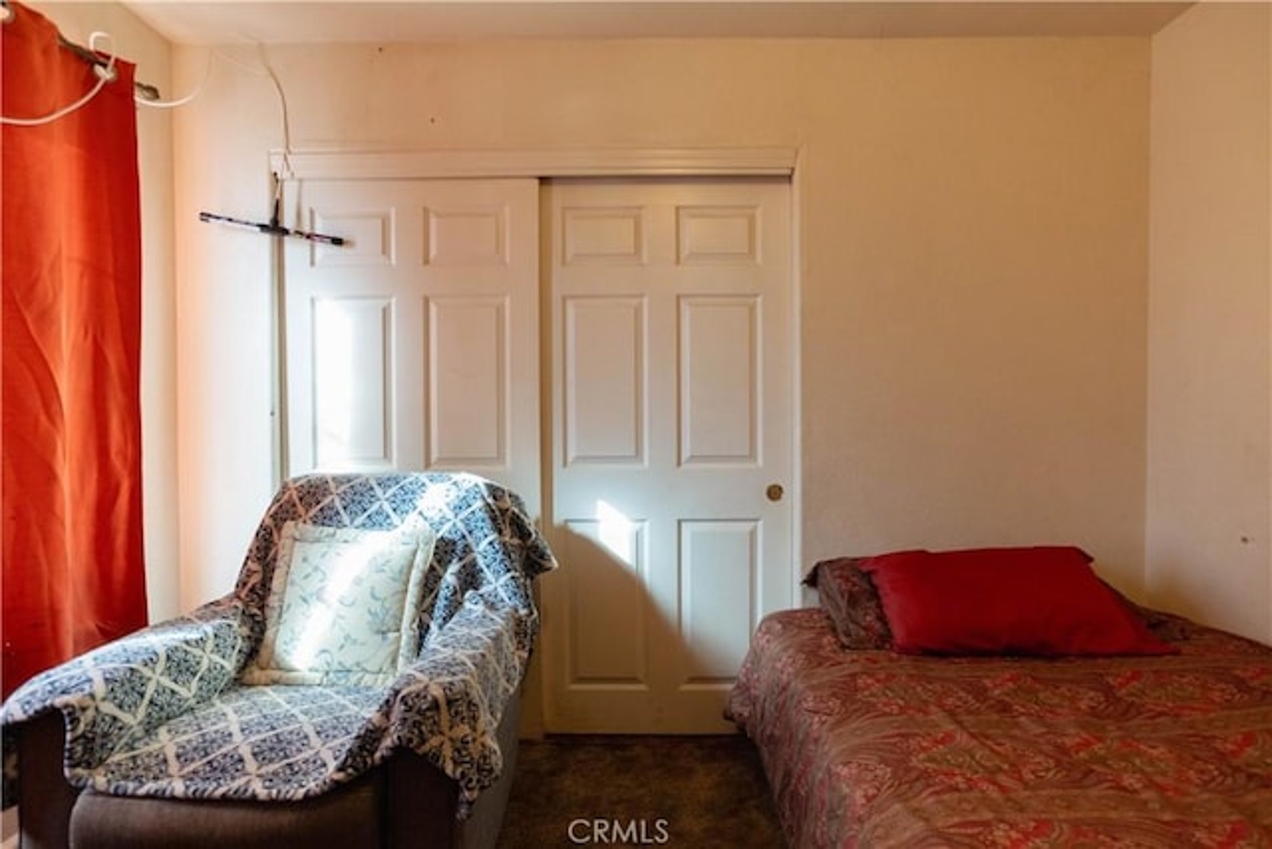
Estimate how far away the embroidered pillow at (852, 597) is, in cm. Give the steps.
Edges: (832, 558), (866, 649)
True size ≈ 27.7 cm
Size in the image = sqrt((866 - 832)^2 + (649 - 558)^2) = 97 px
Focal length ≈ 620 px
Depth = focal length * true size / size in the image = 620 * 27.7 / 97 = 177.1 cm
